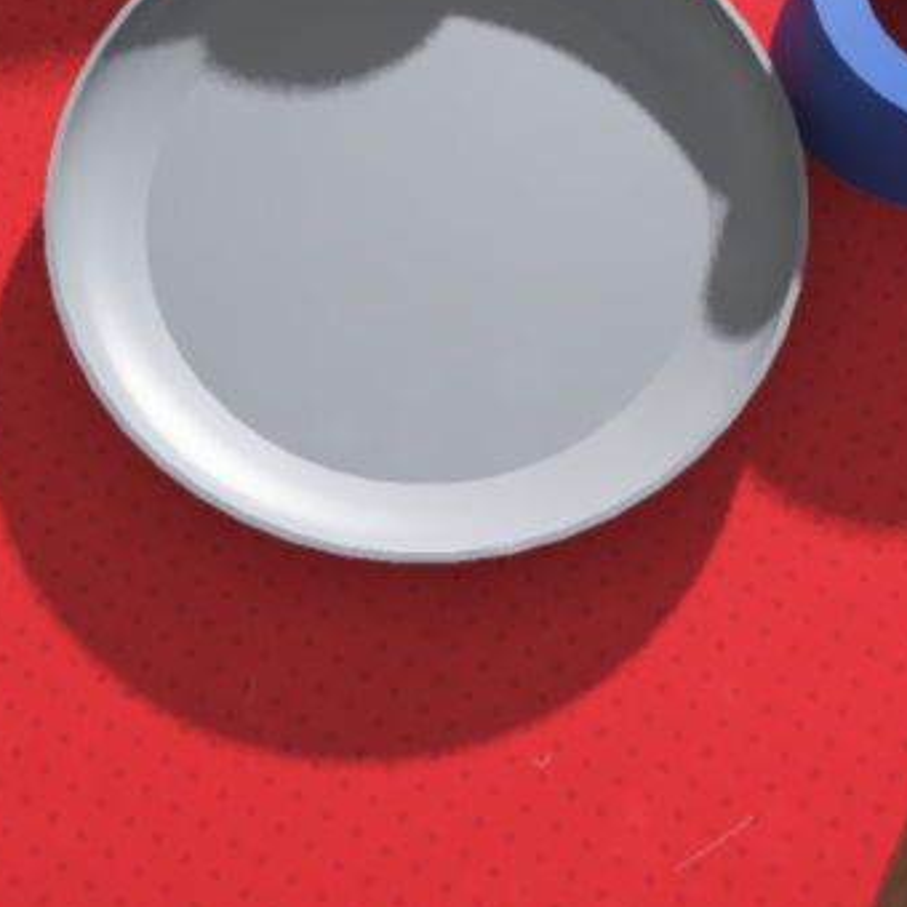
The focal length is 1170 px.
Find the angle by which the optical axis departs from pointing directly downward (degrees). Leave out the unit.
14
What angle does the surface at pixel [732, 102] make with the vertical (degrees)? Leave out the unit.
59
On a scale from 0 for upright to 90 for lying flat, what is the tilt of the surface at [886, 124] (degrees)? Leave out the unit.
0
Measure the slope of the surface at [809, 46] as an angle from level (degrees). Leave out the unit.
90
